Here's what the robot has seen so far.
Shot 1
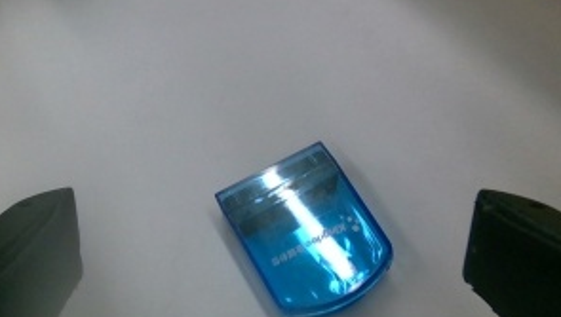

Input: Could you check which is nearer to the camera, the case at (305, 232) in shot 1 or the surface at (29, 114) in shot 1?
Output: The case at (305, 232) in shot 1
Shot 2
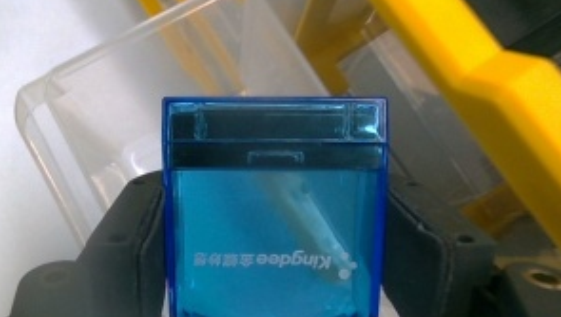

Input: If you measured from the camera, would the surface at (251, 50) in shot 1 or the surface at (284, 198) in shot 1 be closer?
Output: The surface at (284, 198) in shot 1
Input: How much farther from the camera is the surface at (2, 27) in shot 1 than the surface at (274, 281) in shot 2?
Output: 7.1 inches
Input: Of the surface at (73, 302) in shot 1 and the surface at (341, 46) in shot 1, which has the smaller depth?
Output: The surface at (73, 302) in shot 1
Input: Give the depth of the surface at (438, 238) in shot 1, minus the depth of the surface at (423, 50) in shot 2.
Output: 2.2 inches
